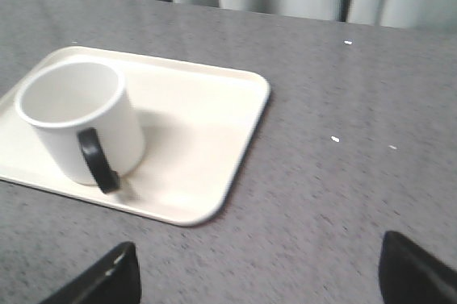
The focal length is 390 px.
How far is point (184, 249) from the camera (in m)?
0.345
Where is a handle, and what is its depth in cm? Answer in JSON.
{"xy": [106, 177], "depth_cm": 34.1}
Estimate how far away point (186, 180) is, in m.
0.395
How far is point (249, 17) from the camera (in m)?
0.602
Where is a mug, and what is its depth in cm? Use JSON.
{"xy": [74, 102], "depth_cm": 40.6}
